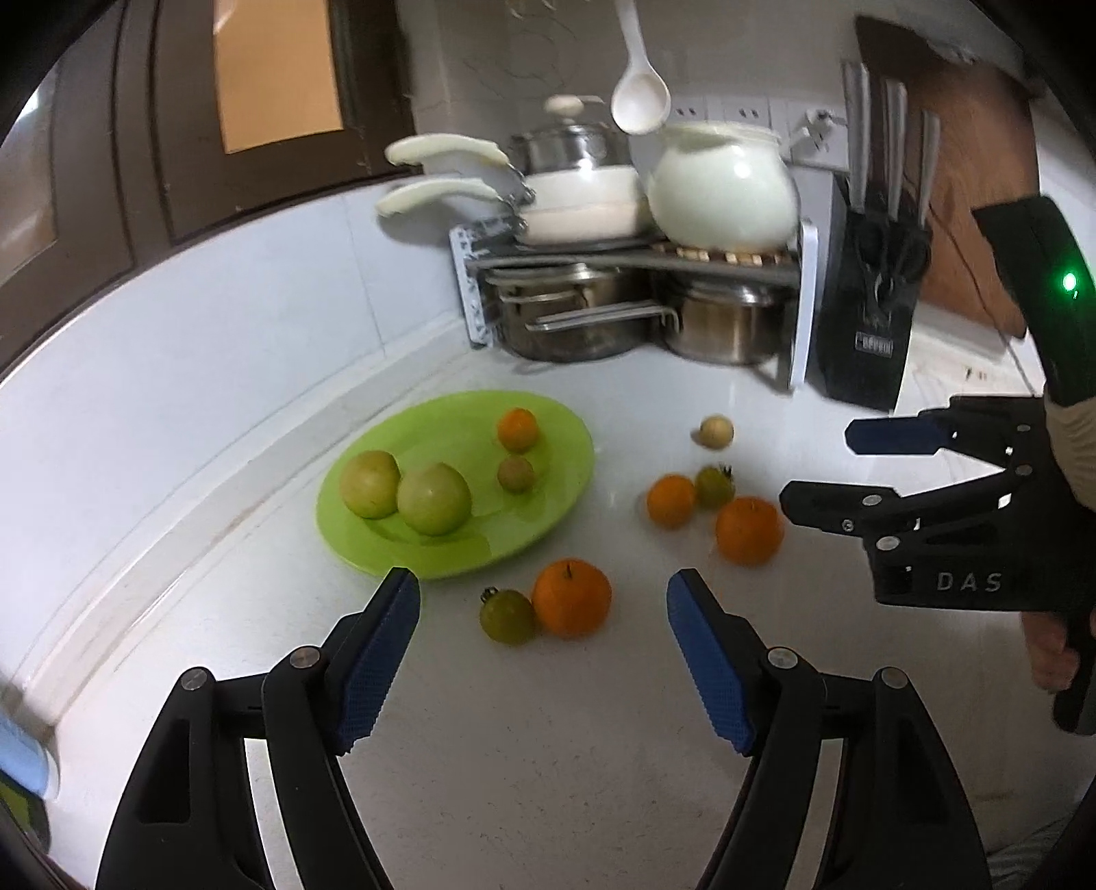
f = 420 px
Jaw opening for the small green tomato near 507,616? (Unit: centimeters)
3.0

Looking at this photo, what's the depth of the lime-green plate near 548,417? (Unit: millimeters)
359

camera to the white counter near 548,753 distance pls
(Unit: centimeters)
16.2

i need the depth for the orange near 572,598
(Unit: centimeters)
19.8

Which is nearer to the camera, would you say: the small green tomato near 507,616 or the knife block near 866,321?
small green tomato

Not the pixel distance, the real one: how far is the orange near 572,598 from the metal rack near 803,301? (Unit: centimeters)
31.7

